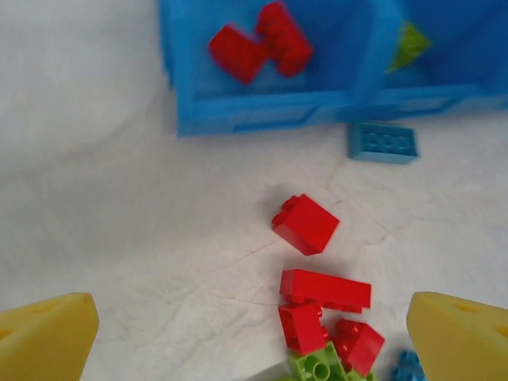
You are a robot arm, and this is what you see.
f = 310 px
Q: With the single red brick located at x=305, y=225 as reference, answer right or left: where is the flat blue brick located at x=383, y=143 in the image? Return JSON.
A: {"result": "right"}
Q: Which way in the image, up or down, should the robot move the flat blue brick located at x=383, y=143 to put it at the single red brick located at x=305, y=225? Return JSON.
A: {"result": "down"}
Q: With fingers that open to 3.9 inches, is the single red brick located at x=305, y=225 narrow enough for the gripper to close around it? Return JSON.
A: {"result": true}
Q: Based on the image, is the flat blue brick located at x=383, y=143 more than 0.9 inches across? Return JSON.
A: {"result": true}
